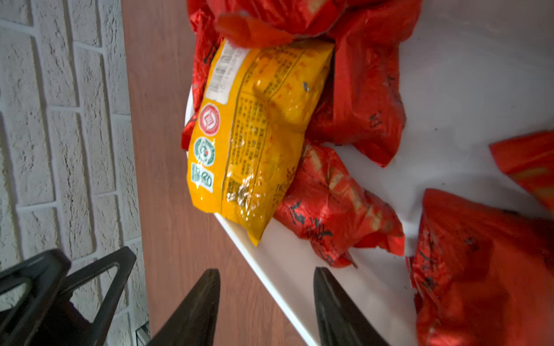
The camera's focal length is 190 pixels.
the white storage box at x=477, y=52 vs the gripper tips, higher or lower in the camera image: higher
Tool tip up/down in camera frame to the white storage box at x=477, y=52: up
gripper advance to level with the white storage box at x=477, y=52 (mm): 47
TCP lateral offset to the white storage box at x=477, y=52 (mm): right by 101
